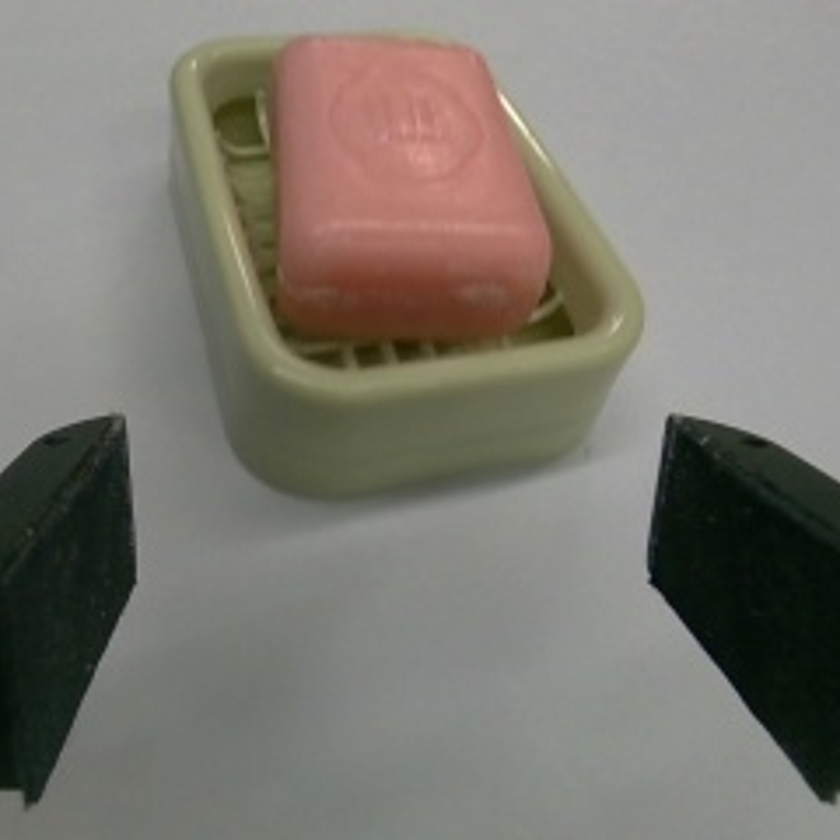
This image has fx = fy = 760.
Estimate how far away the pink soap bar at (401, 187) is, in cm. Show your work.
Real size ≈ 5.1 cm
Edges: (278, 187), (530, 187)
Size in the image = 530 - 278 = 252 px
Depth = focal length × real size / size in the image = 760 × 5.1 / 252 = 15.4 cm
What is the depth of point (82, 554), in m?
0.083
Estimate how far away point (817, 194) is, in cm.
23.6
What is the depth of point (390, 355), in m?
0.156
